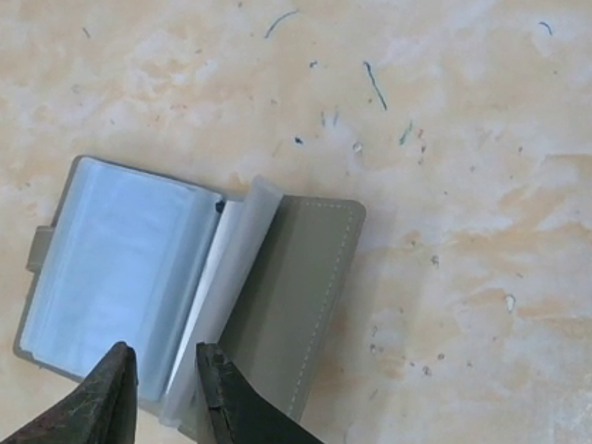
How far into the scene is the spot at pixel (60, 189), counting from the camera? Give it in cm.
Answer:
29.6
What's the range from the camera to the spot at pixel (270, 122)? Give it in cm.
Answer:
28.0
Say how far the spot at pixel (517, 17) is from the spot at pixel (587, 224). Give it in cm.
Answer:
8.7
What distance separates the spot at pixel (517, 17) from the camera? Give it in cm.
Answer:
26.8
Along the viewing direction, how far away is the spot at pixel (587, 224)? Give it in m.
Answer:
0.245
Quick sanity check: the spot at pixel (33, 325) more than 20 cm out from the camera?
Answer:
yes
